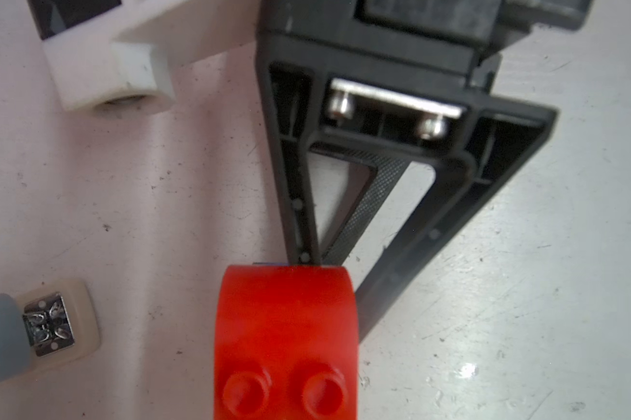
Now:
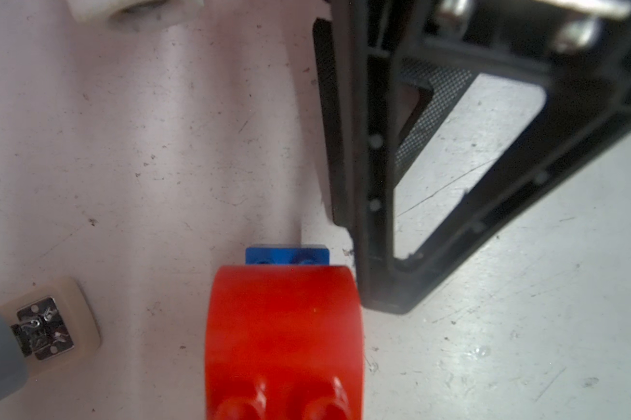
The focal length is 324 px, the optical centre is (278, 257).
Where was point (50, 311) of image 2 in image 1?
[56, 307]
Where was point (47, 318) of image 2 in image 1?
[52, 314]
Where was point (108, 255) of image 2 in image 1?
[117, 259]
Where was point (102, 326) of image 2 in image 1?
[104, 328]
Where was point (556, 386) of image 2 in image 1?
[544, 409]
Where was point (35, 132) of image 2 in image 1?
[65, 145]
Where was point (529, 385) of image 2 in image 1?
[517, 407]
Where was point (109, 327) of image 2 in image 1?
[110, 329]
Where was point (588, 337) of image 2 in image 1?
[571, 360]
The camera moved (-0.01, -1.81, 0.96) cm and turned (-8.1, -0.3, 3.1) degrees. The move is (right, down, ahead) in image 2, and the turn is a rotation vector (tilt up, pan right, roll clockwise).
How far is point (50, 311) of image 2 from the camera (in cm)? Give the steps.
In image 1: (56, 307)
Lens distortion: small
Corrected for the turn = (56, 307) rotated by (8.1, 0.3, -3.1) degrees = (63, 272)
Parallax in y = 272 − 311 = -39 px
Pixels from centre = 272 − 257 = 15 px
Depth = (focal length × move down − pixels from centre × move ahead) / parallax = (324 × (-1.81) − 15 × 0.96) / (-39) = (-586.44 − 14.4) / (-39) = -600.84 / (-39) = 15.4 cm
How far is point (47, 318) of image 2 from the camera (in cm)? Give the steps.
In image 1: (52, 314)
Lens distortion: small
Corrected for the turn = (52, 314) rotated by (8.1, 0.3, -3.1) degrees = (60, 279)
Parallax in y = 279 − 318 = -39 px
Pixels from centre = 279 − 257 = 22 px
Depth = (focal length × move down − pixels from centre × move ahead) / parallax = (324 × (-1.81) − 22 × 0.96) / (-39) = (-586.44 − 21.12) / (-39) = -607.56 / (-39) = 15.6 cm
